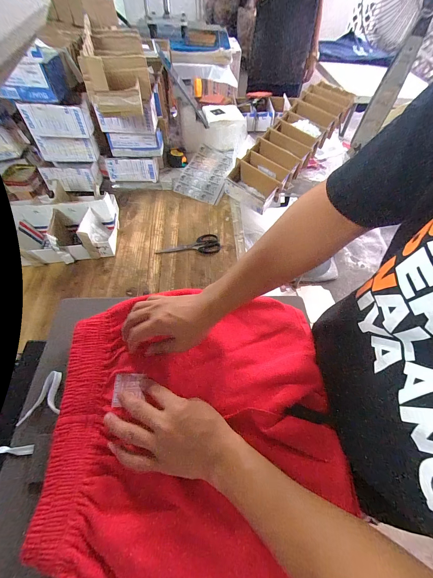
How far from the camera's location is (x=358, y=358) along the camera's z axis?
0.30 m

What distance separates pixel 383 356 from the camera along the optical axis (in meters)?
0.26

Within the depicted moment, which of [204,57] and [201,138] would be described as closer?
[201,138]

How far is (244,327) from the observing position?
42.1cm

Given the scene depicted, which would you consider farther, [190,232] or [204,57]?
[204,57]

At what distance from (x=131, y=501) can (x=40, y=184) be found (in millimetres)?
856

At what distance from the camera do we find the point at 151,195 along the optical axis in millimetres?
851

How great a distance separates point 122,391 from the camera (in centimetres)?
34.7

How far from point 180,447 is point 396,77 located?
52.86 inches

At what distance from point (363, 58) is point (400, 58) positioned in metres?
1.60

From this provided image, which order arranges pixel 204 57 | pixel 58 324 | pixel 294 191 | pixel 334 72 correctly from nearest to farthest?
pixel 58 324 → pixel 294 191 → pixel 204 57 → pixel 334 72

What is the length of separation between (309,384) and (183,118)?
3.025 feet

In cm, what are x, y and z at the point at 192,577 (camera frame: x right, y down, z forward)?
(-2.5, 31.0, 26.2)

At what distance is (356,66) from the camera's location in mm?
1941

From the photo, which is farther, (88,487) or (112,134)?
(112,134)

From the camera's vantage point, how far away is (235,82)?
4.467 feet

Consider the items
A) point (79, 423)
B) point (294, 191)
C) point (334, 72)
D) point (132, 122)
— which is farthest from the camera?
point (334, 72)

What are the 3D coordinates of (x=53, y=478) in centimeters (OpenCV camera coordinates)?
(-19.0, 22.1, 28.4)

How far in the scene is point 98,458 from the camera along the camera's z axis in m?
0.30

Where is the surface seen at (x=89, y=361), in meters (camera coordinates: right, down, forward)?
(-0.189, 0.107, 0.362)

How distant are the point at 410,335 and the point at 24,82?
87.1cm

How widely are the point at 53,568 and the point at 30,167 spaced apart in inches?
36.57

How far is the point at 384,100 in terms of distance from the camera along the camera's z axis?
0.96m
